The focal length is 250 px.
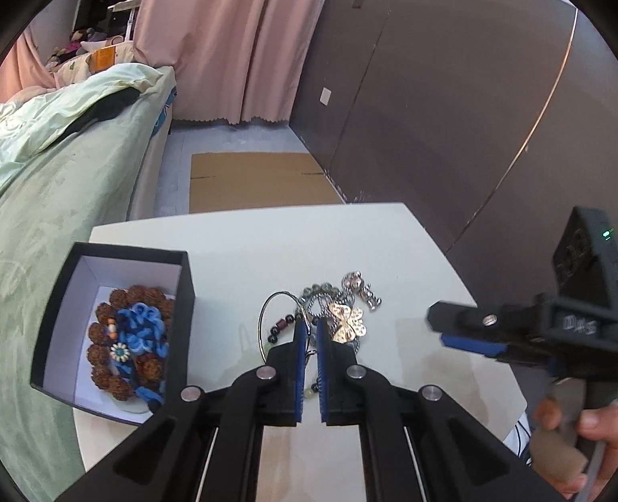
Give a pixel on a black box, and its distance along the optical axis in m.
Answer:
(111, 332), 0.120 m

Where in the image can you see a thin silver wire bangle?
(267, 312)

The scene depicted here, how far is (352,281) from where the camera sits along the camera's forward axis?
245mm

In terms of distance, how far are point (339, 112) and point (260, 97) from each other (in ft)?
2.007

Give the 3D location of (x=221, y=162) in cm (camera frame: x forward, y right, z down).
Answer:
(115.7, -44.8, -46.0)

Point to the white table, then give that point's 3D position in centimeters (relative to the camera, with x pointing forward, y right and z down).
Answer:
(239,243), at (24.8, -7.2, -0.8)

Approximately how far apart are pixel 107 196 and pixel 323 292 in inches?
13.84

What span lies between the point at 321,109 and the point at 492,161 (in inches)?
40.02

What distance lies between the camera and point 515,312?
0.090 m

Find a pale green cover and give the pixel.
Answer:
[51,155]

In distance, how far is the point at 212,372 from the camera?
0.521 ft

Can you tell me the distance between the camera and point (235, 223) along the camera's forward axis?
10.45 inches

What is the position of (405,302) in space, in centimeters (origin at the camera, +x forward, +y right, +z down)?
(24.9, 10.5, 5.6)

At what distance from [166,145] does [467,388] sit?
1610 mm

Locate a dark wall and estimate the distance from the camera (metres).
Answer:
(451,107), 0.561 metres

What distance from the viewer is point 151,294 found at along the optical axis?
0.541 ft

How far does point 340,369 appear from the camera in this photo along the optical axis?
0.077 metres

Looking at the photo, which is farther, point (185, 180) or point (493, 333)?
point (185, 180)

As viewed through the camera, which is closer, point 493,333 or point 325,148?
point 493,333

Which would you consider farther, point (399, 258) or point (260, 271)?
point (399, 258)

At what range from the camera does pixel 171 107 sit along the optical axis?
3.710ft

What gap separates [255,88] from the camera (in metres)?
1.277
